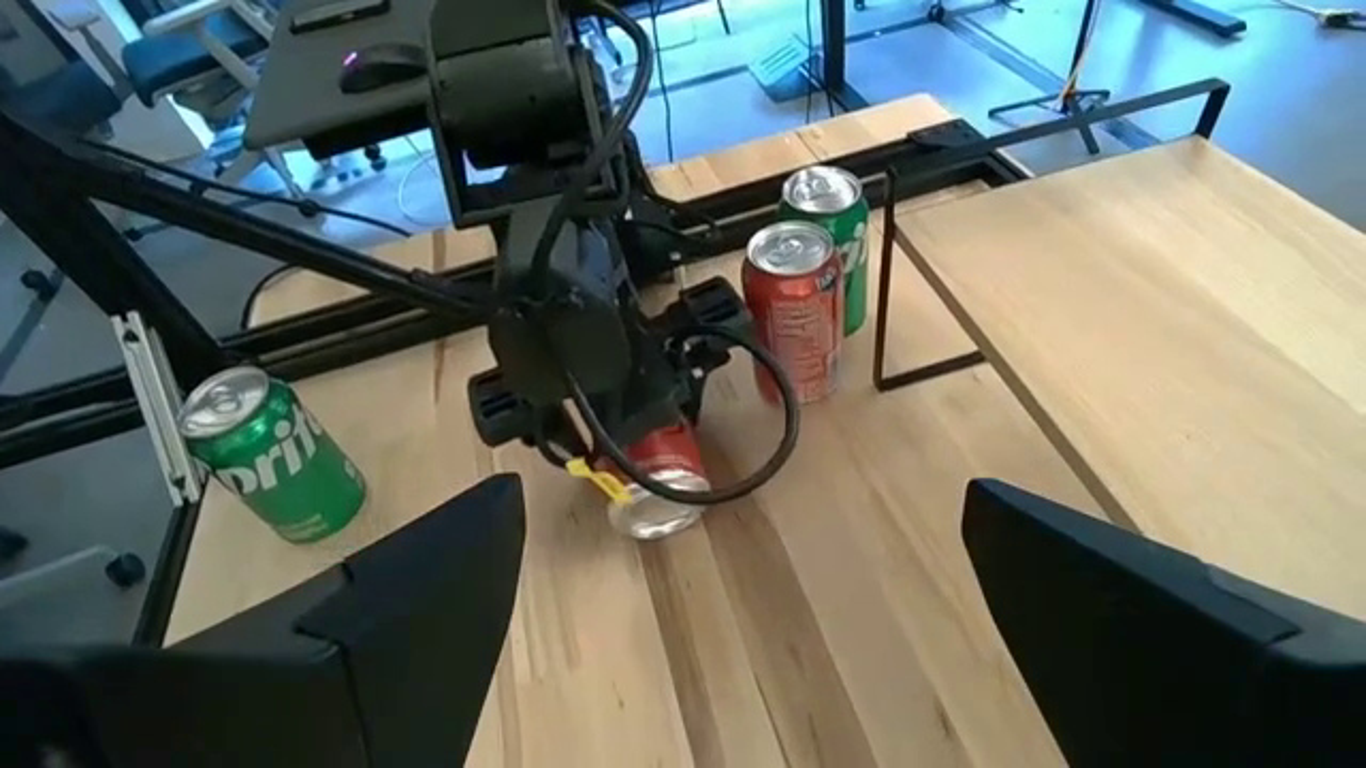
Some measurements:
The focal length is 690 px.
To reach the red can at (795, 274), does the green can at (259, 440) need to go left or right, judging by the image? Right.
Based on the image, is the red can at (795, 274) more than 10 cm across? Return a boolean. False
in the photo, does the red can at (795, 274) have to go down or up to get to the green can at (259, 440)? Down.
